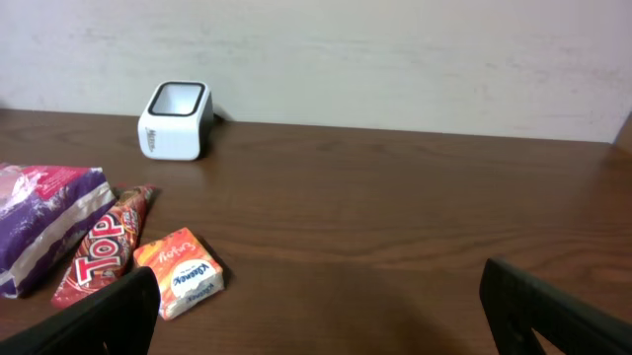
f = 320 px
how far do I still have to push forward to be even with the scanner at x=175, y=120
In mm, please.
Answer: 372mm
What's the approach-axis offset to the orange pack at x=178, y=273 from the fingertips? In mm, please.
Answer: 130mm
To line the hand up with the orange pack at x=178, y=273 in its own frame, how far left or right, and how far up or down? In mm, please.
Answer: 110mm to the left, then 109mm down
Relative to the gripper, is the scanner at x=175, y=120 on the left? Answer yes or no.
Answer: yes
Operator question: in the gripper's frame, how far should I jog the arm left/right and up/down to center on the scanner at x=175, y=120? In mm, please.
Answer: 198mm to the left, then 45mm down
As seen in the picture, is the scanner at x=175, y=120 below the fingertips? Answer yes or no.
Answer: no
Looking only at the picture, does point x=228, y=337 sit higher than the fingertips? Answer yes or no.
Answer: no
